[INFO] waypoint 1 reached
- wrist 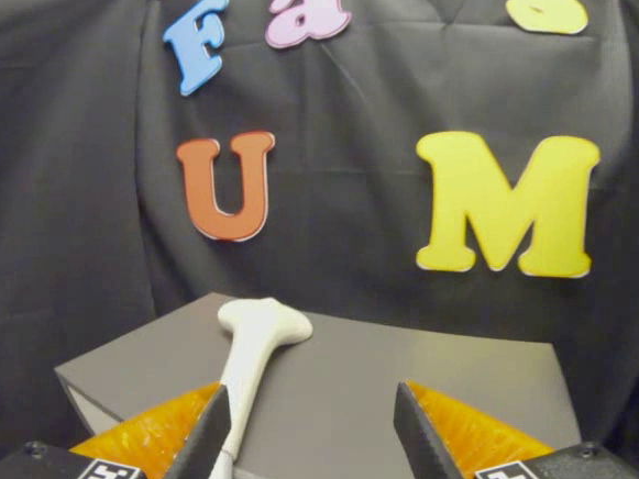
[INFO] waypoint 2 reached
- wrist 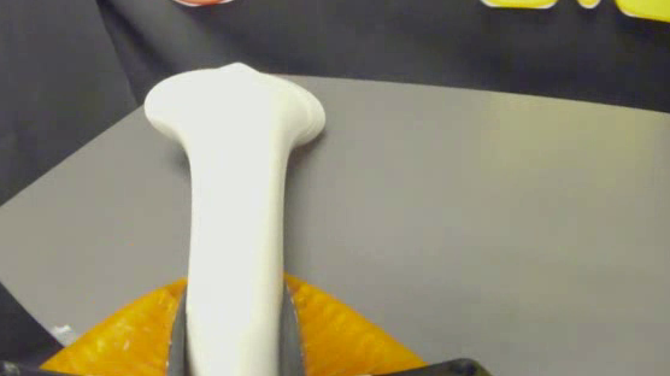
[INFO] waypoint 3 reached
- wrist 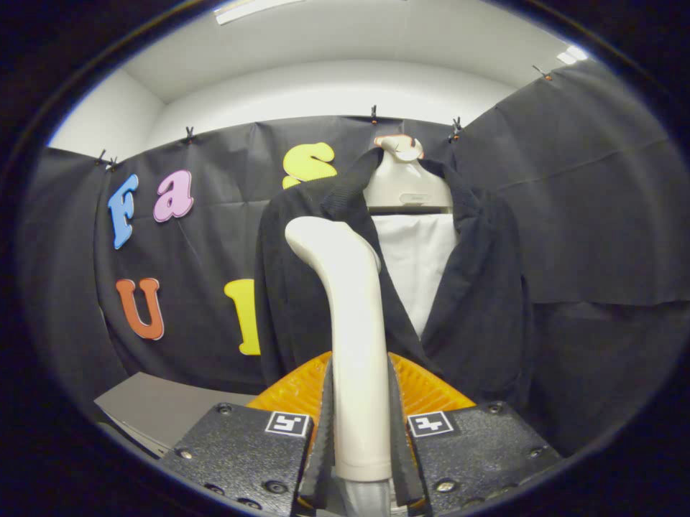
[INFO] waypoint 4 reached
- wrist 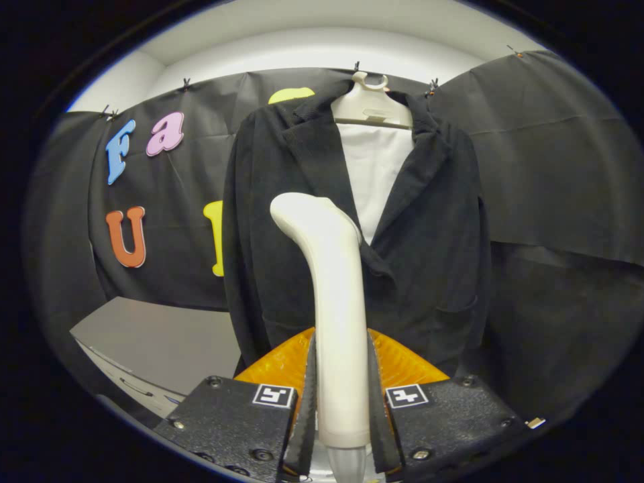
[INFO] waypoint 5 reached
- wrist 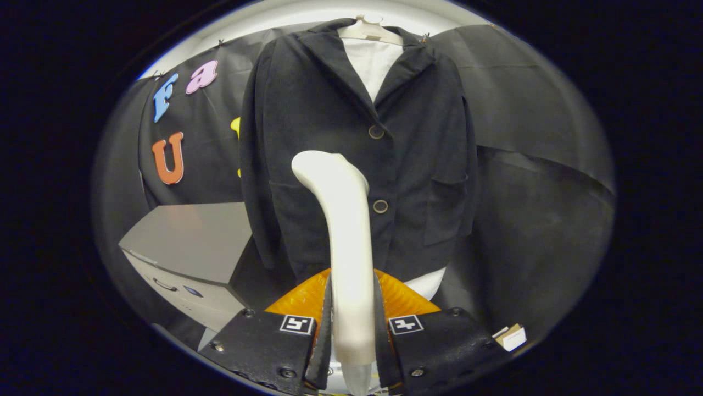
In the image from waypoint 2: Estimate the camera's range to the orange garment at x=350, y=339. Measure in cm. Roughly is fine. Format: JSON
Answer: {"value_cm": 11}
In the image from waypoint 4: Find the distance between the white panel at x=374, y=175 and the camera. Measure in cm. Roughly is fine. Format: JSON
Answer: {"value_cm": 28}
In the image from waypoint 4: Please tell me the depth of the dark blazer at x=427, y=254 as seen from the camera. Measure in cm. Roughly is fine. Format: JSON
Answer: {"value_cm": 29}
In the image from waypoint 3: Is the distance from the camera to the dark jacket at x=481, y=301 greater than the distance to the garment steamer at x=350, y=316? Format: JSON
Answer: {"value": true}
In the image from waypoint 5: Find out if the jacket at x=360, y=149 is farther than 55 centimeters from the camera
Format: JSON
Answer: {"value": false}
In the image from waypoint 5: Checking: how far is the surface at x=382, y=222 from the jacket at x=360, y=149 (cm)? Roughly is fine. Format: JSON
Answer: {"value_cm": 13}
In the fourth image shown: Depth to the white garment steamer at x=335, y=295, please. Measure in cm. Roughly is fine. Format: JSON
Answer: {"value_cm": 12}
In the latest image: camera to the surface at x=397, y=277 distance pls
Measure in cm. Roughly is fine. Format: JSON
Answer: {"value_cm": 32}
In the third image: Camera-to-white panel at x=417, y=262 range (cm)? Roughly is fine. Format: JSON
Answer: {"value_cm": 29}
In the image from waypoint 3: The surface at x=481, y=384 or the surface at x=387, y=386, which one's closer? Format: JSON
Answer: {"value": "surface at x=387, y=386"}
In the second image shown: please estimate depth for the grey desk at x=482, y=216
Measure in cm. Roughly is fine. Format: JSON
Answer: {"value_cm": 20}
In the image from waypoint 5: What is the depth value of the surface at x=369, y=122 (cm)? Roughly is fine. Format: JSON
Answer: {"value_cm": 23}
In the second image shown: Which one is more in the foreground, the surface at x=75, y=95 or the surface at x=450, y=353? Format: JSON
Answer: {"value": "surface at x=450, y=353"}
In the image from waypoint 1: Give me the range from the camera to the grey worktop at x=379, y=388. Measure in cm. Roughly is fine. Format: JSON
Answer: {"value_cm": 32}
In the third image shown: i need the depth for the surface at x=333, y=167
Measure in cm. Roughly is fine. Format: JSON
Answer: {"value_cm": 78}
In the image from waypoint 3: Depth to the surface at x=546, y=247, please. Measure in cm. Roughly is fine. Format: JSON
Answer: {"value_cm": 44}
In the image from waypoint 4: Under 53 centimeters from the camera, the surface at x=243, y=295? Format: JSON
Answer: {"value": true}
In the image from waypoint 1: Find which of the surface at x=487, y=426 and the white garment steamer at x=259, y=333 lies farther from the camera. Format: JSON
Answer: {"value": "white garment steamer at x=259, y=333"}
